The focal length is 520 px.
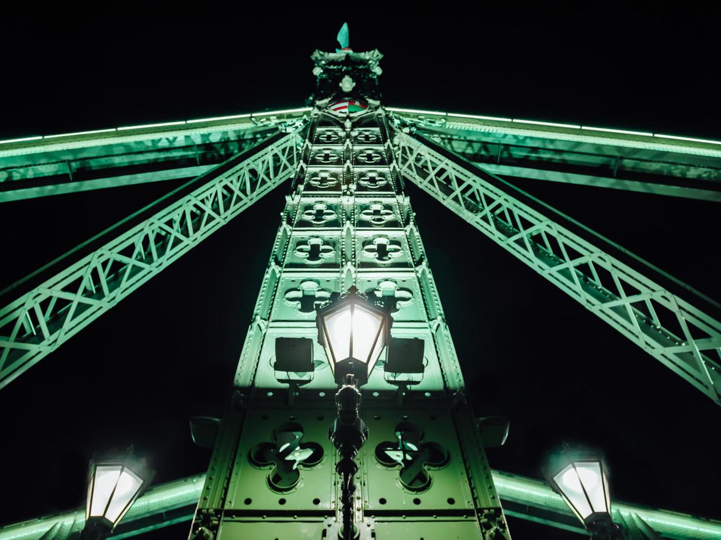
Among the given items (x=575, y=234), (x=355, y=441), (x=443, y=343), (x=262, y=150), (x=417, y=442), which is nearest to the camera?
(x=355, y=441)

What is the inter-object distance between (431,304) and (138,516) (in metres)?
3.86

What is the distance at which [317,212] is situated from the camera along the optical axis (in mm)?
8362

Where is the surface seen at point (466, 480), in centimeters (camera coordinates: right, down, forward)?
(79, 157, 391)

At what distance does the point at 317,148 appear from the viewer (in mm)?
10725

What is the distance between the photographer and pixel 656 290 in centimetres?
596

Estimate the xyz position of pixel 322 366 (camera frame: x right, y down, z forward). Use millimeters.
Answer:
(-358, 908, 4888)

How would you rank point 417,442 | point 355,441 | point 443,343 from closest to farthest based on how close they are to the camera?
point 355,441
point 417,442
point 443,343

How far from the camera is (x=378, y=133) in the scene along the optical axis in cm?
1183

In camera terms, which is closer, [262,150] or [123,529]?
[123,529]

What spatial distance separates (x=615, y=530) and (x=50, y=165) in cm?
1122

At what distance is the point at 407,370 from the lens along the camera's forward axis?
4.08 metres

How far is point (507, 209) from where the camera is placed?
8790 mm

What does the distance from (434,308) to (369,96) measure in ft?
29.9

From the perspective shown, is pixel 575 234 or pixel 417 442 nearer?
pixel 417 442

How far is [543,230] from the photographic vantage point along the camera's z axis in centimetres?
767

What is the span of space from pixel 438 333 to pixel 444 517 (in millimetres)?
2086

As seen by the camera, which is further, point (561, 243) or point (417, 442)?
point (561, 243)

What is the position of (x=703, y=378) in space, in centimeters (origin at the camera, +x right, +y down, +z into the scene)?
(338, 107, 522)

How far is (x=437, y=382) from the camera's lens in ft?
15.7

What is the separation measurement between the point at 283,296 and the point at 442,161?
219 inches

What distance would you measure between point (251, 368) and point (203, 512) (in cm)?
151

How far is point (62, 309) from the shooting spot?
6.29 metres
